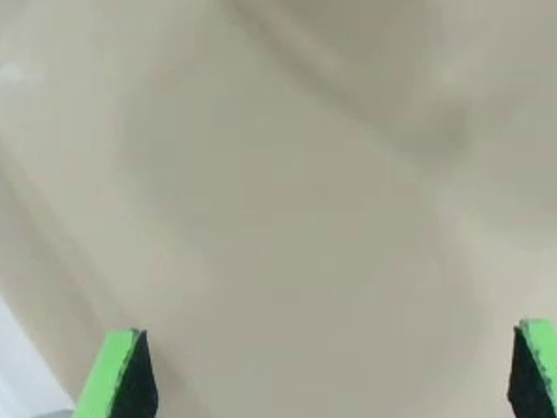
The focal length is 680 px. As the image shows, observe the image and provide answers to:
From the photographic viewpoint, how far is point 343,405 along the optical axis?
307mm

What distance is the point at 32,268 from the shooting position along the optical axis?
0.323 m

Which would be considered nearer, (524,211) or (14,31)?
(524,211)

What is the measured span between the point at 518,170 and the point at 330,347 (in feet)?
0.389

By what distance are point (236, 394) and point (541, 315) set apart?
5.74 inches

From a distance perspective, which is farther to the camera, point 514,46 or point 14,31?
point 14,31

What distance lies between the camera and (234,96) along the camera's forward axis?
0.313 meters

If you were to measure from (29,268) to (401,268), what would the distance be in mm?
180

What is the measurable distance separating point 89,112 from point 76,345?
11.4cm

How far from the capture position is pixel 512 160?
0.981 feet

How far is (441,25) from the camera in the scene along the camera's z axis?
0.303 m

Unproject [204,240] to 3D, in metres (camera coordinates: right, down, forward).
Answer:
(-0.034, 0.015, 0.314)

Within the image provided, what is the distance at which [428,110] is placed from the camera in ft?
0.995

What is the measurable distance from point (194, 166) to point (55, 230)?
7.7 centimetres

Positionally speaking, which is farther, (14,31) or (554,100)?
(14,31)

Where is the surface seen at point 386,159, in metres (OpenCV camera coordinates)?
(0.049, -0.022, 0.305)

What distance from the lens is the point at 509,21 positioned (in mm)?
299

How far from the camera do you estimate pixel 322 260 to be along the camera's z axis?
308 millimetres

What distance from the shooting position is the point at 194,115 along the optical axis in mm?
315

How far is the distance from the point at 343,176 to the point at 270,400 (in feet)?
0.359

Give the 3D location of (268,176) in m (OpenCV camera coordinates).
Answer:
(-0.005, -0.015, 0.311)
